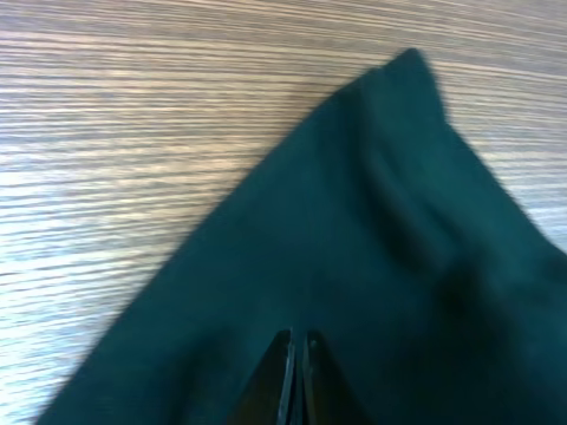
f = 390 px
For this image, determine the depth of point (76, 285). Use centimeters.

Depth: 11.0 cm.

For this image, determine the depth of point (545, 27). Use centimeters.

Depth: 19.1 cm.

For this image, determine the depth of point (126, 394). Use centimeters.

Depth: 10.7 cm.

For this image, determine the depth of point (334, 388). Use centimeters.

Depth: 6.4 cm.

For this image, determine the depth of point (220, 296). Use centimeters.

Depth: 11.8 cm.

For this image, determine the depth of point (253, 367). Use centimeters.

Depth: 11.5 cm.

